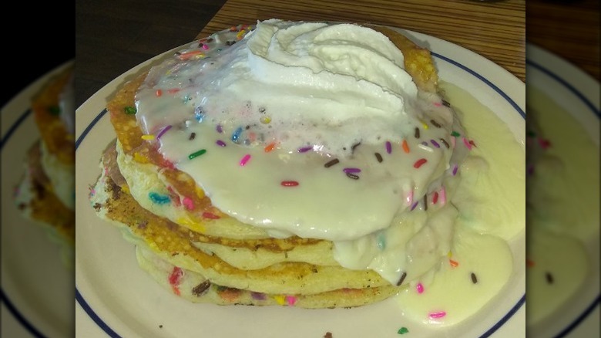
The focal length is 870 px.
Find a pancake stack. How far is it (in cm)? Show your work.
Pixel: (256, 245)
Edge pixels: (99, 180), (453, 214)
Span in pixels = sqrt((453 - 99)^2 + (214 - 180)^2) = 356 px
Real span ≈ 13.5 cm
Distance from the camera = focal length * real span / span in pixels = 870 * 13.5 / 356 = 33.0 cm
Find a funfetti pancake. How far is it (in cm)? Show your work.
Pixel: (287, 167)
Edge pixels: (102, 174), (472, 161)
Span in pixels = sqrt((472 - 102)^2 + (174 - 161)^2) = 370 px
Real span ≈ 14.0 cm
Distance from the camera = focal length * real span / span in pixels = 870 * 14.0 / 370 = 32.9 cm
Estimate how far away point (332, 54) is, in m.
0.34
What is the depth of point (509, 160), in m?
0.38
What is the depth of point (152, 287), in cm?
34.5
